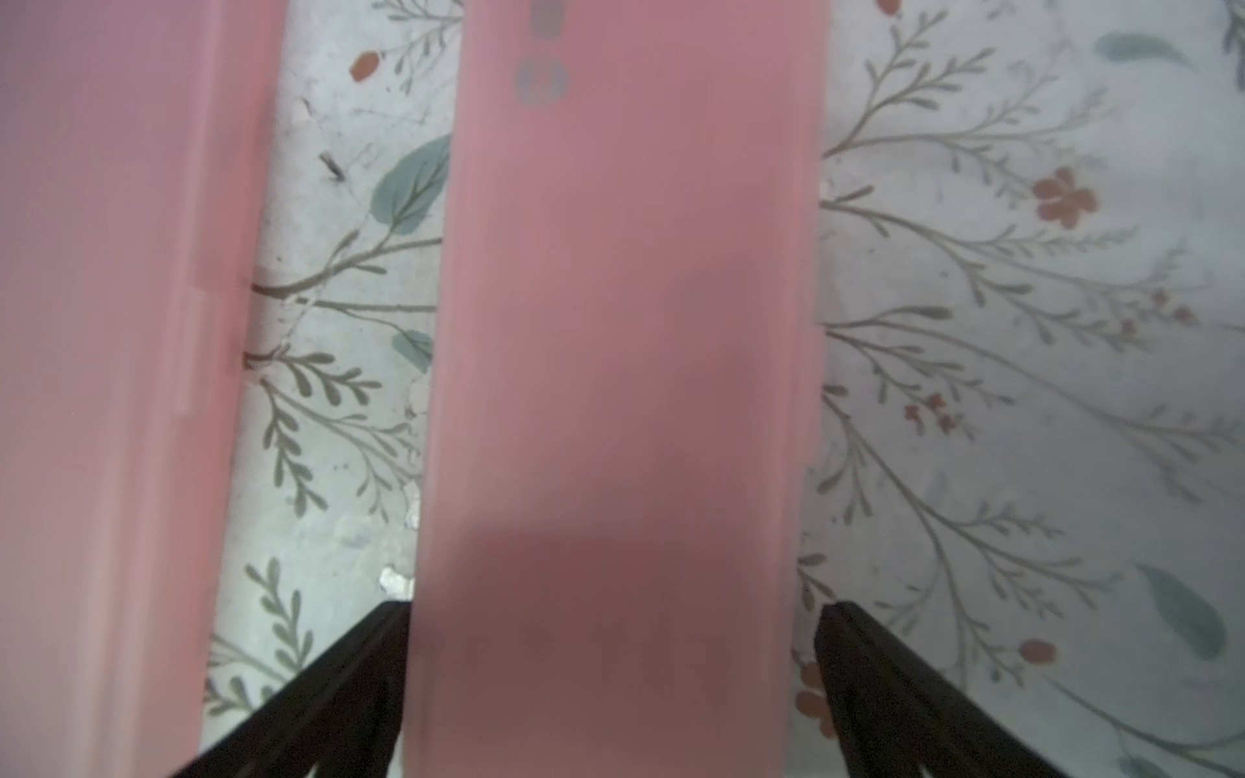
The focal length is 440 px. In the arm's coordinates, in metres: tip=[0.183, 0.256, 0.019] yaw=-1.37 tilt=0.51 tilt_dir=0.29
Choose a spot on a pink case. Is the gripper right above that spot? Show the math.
Pink case: pixel (136, 85)
Where the gripper would land: (621, 611)
Offset right in the image ≈ -0.125 m
Offset up in the image ≈ 0.121 m
Image right, in the arm's axes = (cos(yaw), sin(yaw)) = (cos(-1.37), sin(-1.37)) = (0.199, -0.980)
Image up, in the arm's axes = (-sin(yaw), cos(yaw)) = (0.980, 0.199)
Move = offset right × image right + offset up × image up = -0.125 × (0.199, -0.980) + 0.121 × (0.980, 0.199) = (0.094, 0.147) m
Goal = tip + move = (0.183, 0.256) + (0.094, 0.147) = (0.277, 0.403) m
Length of the move = √(0.094² + 0.147²) = 0.174 m
Lined up (within 0.02 m)? 0.174 ≥ 0.02, so no
